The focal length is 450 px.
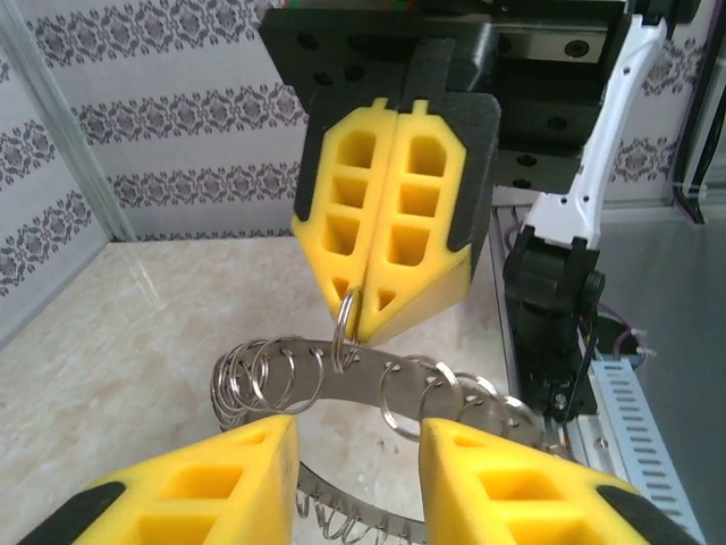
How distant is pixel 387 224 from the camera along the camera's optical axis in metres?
0.12

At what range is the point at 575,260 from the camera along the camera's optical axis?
40.2 centimetres

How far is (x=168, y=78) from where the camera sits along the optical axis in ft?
2.36

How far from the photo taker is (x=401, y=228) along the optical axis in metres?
0.12

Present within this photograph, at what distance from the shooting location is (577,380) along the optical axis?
44.7 centimetres

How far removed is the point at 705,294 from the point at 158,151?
0.87 m

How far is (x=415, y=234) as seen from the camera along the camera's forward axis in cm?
11.8

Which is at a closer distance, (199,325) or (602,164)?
(602,164)

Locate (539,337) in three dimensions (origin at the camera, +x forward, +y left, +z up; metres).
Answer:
(0.468, -0.194, -0.065)

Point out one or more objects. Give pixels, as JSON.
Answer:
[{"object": "keyring", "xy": [363, 384]}]

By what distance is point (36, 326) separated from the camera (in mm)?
684

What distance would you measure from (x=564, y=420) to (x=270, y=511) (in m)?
0.43

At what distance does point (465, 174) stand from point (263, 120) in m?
0.69

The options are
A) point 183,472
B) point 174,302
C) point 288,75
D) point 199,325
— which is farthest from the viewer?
point 174,302

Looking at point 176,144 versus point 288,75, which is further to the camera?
point 176,144

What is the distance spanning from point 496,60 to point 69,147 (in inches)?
35.37

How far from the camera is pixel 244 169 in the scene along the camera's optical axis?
31.56 inches

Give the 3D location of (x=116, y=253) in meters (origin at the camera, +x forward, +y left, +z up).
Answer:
(0.827, 0.446, 0.042)
